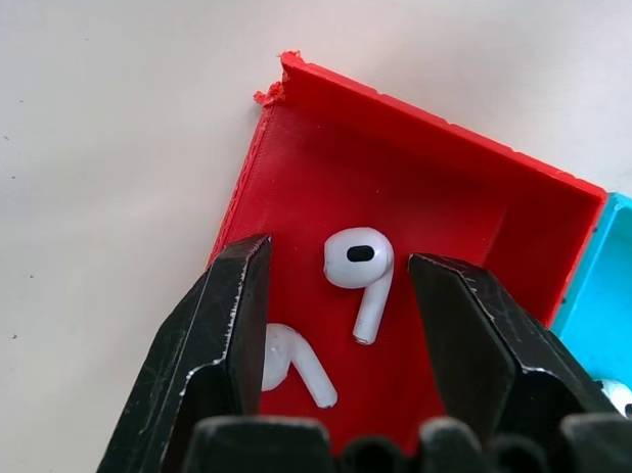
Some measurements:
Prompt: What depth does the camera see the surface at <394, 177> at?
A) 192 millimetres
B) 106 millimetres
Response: B

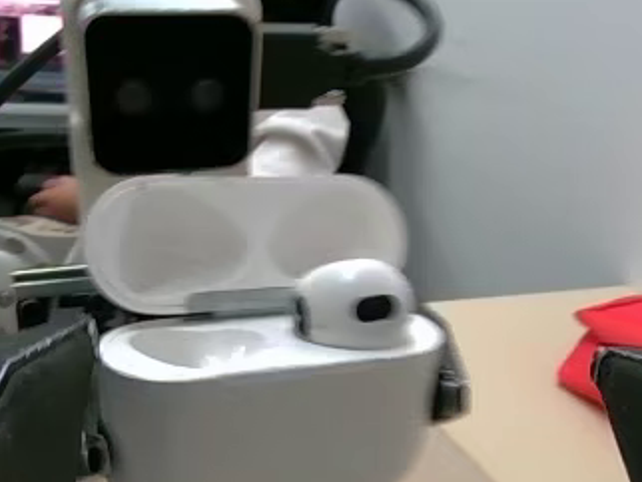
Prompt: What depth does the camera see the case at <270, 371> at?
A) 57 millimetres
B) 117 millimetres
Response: B

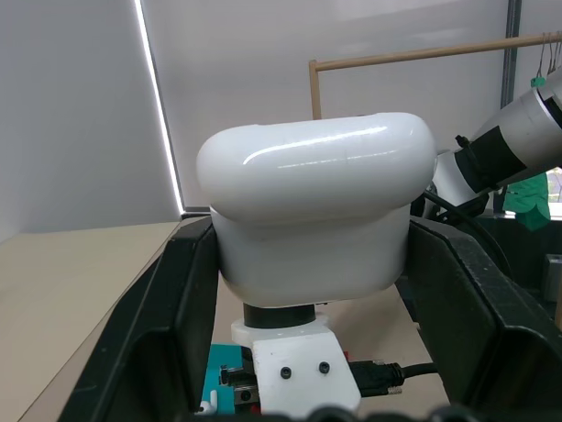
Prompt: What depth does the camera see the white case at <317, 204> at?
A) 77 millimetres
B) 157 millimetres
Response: A

